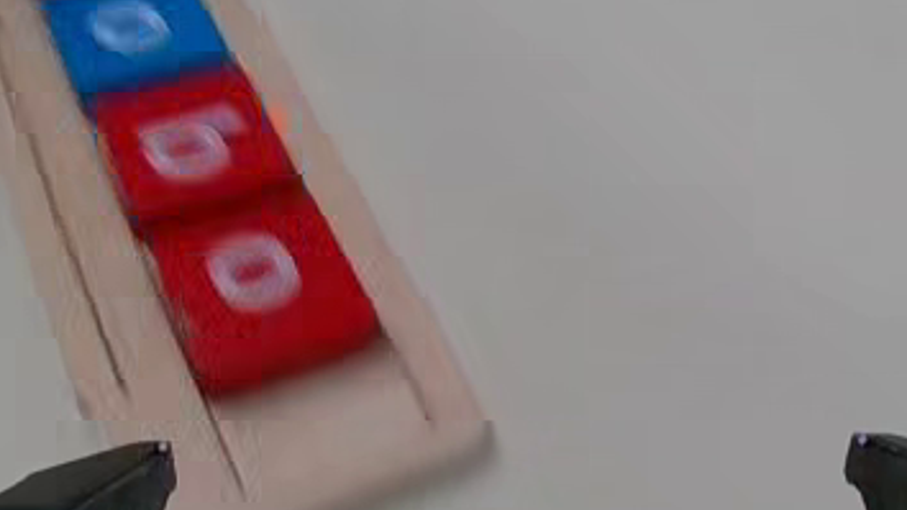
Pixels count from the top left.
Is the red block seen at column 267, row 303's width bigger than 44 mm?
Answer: no
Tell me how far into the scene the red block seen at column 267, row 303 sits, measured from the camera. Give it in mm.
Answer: about 179 mm
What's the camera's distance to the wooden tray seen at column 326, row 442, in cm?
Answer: about 17.2 cm
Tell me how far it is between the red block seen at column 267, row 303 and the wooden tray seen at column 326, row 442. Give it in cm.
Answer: about 2.7 cm
